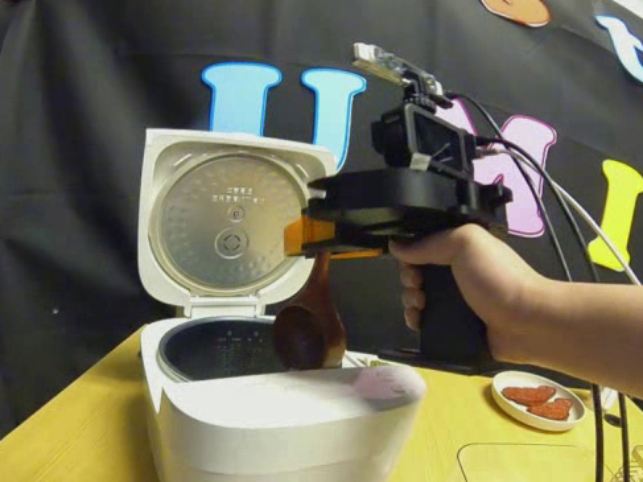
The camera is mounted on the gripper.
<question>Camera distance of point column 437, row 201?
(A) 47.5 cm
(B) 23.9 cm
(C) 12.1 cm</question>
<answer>(B) 23.9 cm</answer>
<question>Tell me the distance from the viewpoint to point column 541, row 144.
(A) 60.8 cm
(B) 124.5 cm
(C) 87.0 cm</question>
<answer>(C) 87.0 cm</answer>
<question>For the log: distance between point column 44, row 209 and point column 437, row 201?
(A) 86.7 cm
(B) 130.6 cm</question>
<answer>(A) 86.7 cm</answer>
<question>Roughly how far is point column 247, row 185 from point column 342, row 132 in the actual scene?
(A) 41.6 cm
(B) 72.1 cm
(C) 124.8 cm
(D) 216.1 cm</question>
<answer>(A) 41.6 cm</answer>
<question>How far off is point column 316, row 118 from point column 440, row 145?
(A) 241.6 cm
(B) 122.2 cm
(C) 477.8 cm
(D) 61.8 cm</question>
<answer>(D) 61.8 cm</answer>
